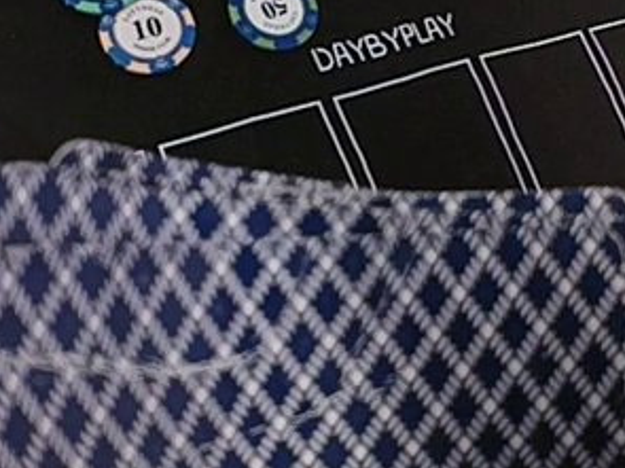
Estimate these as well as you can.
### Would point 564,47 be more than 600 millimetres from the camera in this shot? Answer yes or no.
no

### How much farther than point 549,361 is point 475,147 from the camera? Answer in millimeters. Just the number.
254

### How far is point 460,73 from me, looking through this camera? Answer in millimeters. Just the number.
317

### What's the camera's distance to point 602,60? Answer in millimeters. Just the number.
346

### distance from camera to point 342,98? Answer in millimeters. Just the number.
298

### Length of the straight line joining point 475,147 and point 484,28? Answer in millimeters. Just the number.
62

